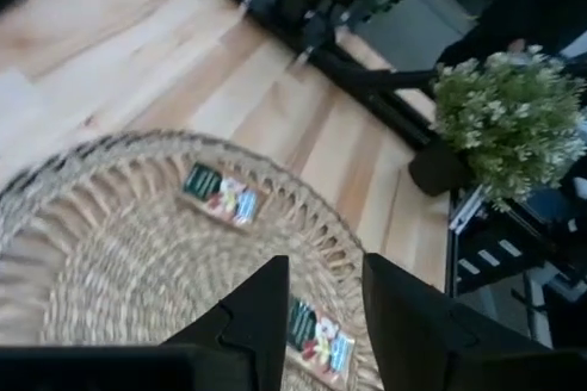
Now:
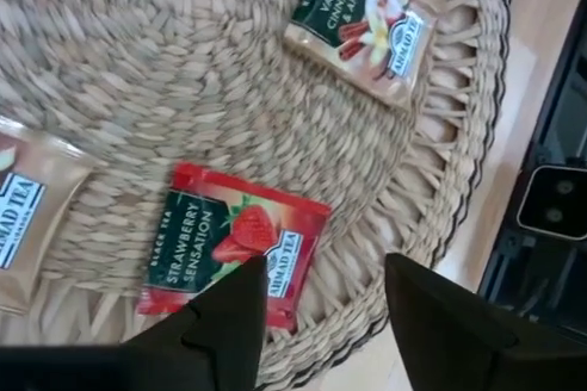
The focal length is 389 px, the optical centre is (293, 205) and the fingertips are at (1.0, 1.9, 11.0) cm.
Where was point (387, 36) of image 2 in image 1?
[328, 347]
